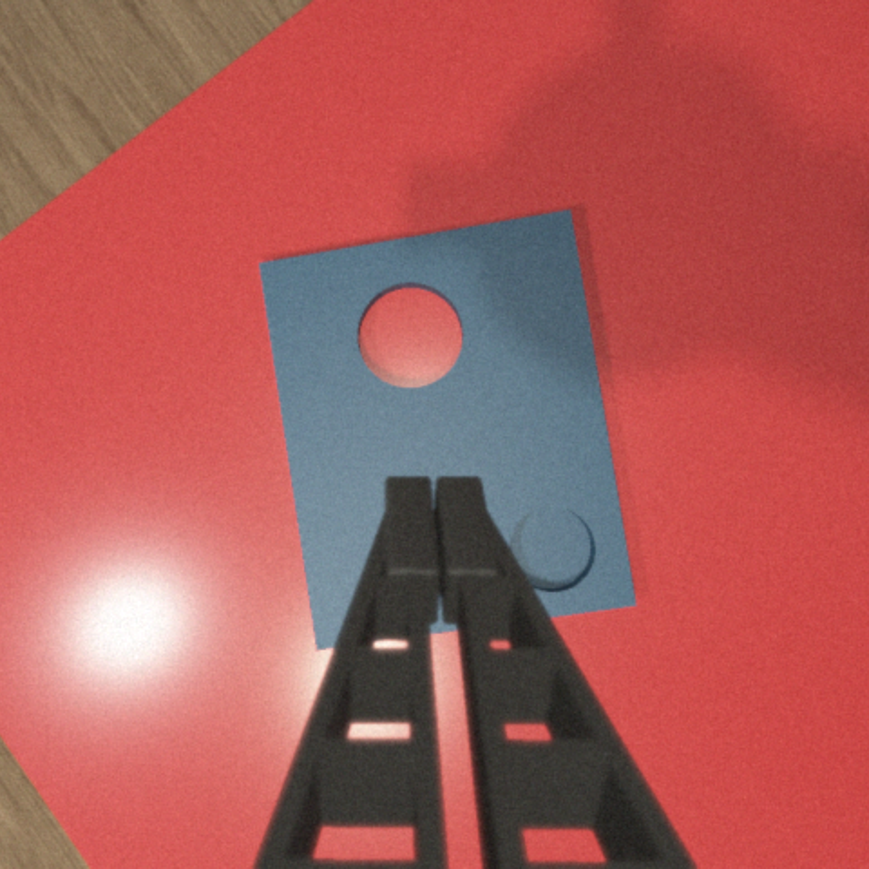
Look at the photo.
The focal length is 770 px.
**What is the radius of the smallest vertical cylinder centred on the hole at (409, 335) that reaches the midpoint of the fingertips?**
6.9 cm

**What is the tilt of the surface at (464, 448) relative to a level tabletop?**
0°

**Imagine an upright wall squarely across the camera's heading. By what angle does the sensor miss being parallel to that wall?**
88°

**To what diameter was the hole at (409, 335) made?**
5.2 cm

